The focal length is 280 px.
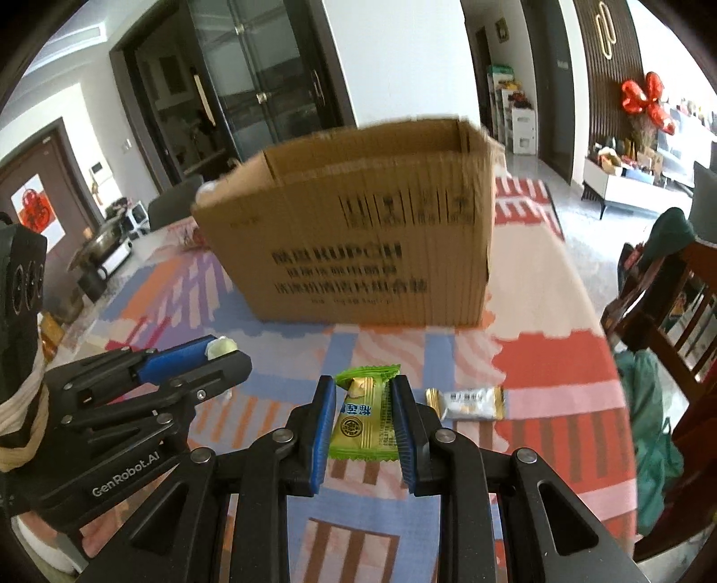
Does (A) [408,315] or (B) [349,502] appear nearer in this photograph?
(B) [349,502]

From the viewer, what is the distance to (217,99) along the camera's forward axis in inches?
43.91

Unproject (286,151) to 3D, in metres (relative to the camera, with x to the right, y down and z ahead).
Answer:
(-0.088, -0.180, 0.272)

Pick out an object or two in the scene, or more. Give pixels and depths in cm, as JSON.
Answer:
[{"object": "green-and-yellow snack packet", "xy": [365, 424], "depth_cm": 10.0}, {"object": "white-and-gold wrapped bar", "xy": [466, 402], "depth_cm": 17.5}]

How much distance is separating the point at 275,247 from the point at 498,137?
4.000 meters

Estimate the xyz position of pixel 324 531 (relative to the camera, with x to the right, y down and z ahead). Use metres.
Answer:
(-0.025, 0.145, 0.136)

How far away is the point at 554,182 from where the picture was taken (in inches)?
75.30

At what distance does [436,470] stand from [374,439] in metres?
0.034

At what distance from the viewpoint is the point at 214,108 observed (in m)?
1.161

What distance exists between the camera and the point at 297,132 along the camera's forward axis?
1275 mm

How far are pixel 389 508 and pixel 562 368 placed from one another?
6.52 inches

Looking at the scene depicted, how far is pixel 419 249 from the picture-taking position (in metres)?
0.175

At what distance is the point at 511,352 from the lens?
0.654 ft

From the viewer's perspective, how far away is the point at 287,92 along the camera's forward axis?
1.093 m

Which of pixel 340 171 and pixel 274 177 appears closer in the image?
pixel 340 171

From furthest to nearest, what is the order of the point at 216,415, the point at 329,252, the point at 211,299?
the point at 211,299 → the point at 216,415 → the point at 329,252

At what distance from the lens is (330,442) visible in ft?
0.314

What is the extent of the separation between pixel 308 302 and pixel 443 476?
0.663 feet
